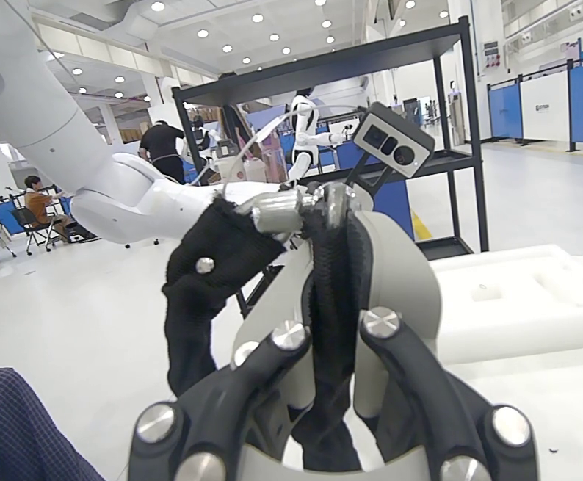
How far away does the white foam tray at [550, 308] sit from the point where this was shot?
Answer: Roughly 1.2 feet.
Estimate, in the real 3D scene, the distance from the black shelf rack at [469, 89] to the white foam tray at [550, 308].
Answer: Estimated: 2.1 feet.
In this picture, how far from the camera is the black shelf rack at [469, 89]?
Answer: 2.6 feet from the camera.
How far does the surface at [534, 17] lie from the point of view of this shot?
Answer: Somewhere near 15.3 feet.
Along the viewing direction, how far away is the surface at [145, 70]?
Answer: It's 19.5 feet away.
